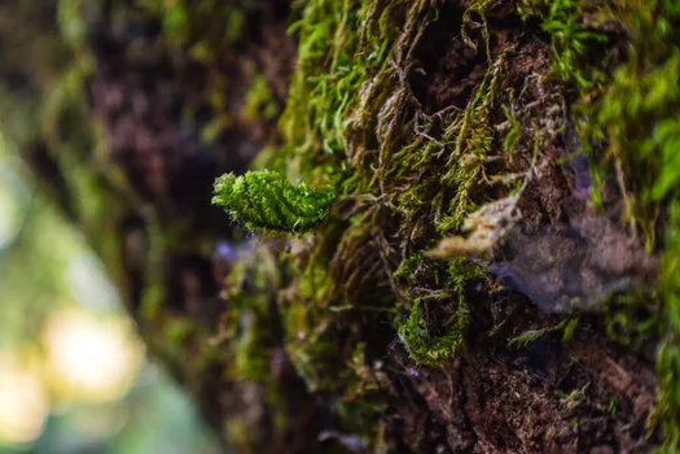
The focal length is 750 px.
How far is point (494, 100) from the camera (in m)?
0.158
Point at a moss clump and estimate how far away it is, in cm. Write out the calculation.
Pixel: (272, 201)
Edge pixels: (214, 191), (328, 212)
Apparent size = sqrt((328 - 214)**2 + (212 - 191)**2) = 116 px
Physical size ~ 2.5 cm
Depth = focal length * physical size / apparent size = 750 * 2.5 / 116 = 16.2 cm
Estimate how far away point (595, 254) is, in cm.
14.3
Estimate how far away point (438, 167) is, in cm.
16.4
